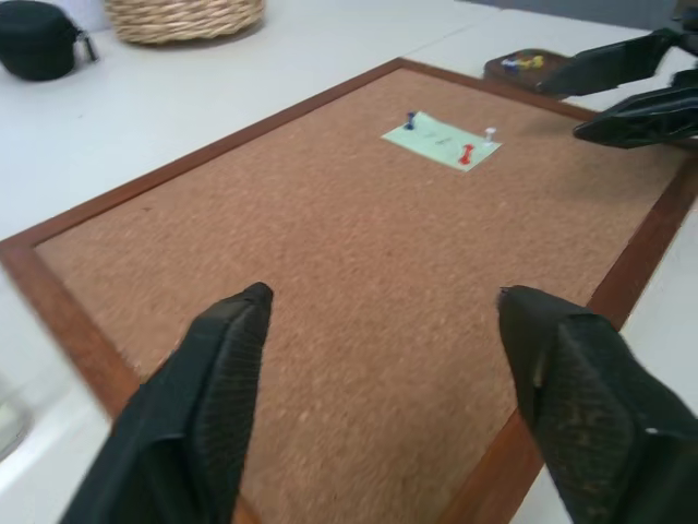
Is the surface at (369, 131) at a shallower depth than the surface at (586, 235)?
Nope
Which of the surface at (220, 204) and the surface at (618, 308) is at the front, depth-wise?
The surface at (618, 308)
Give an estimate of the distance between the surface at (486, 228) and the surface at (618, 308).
7.8 cm
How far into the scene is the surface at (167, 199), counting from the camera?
28.1 cm
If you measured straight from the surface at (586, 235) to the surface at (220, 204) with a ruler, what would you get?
21.8 cm
